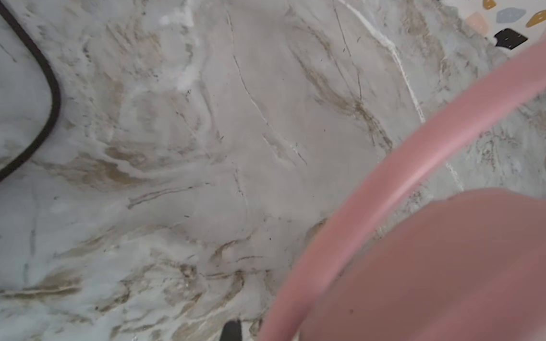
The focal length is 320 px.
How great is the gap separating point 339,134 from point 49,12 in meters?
0.23

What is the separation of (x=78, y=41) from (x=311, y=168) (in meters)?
0.19

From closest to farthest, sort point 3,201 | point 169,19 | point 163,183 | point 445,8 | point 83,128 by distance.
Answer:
point 3,201
point 83,128
point 163,183
point 169,19
point 445,8

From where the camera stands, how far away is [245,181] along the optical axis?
0.23 metres

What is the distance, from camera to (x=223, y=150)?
0.23m

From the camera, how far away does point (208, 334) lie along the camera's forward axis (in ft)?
0.66

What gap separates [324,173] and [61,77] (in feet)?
0.66

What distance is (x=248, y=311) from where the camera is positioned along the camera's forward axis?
0.22m

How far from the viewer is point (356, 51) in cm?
33.0

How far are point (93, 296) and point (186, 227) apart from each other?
6.1cm

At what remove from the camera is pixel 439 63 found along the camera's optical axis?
417 mm

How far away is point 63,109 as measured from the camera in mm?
177

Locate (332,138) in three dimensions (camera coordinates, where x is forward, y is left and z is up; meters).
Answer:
(0.290, -0.052, 0.027)

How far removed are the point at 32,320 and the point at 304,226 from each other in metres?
0.18

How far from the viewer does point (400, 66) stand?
369 mm

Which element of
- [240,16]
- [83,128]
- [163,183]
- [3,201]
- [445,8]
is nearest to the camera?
[3,201]

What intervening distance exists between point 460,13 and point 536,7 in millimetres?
98

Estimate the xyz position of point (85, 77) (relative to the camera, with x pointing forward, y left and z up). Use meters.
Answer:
(0.186, 0.113, 0.052)

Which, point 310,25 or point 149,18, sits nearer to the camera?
point 149,18

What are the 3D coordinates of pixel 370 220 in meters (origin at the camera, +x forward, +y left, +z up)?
(0.049, -0.014, -0.007)

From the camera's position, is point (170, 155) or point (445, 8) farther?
point (445, 8)

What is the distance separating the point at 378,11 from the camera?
14.32 inches

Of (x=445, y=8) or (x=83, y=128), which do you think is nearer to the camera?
(x=83, y=128)
